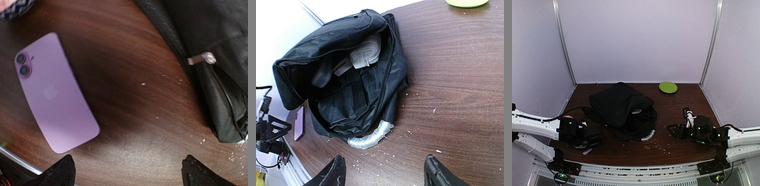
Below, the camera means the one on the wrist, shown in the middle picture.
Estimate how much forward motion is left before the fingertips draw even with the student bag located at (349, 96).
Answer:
232 mm
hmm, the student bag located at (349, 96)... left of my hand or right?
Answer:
left
